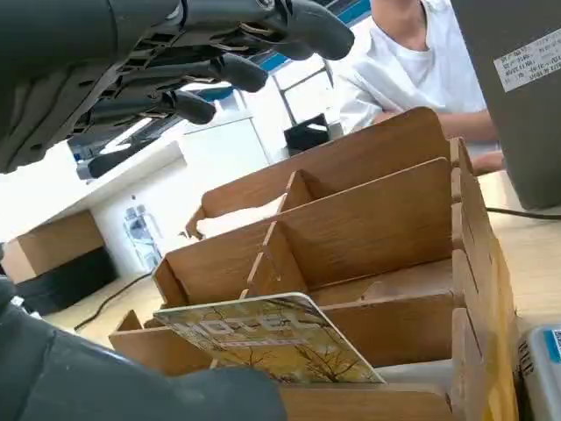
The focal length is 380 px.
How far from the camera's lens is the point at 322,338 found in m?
0.104

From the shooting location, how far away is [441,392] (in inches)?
4.22

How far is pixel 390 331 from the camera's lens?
0.482ft

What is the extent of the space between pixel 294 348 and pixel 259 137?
26.52 inches

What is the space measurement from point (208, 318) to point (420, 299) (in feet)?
0.252

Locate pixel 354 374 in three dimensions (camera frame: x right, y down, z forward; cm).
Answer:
(2.3, 5.2, 11.9)

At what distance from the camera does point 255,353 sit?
0.123m

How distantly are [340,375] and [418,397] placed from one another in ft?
0.079

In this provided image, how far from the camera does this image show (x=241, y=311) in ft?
0.336

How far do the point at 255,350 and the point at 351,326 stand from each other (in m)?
0.048

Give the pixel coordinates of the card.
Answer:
(271, 337)

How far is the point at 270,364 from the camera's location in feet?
0.421

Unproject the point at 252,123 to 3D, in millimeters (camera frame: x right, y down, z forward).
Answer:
(-55, -171, 743)

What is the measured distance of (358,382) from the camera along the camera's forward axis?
0.123 metres

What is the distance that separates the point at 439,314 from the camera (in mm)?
137
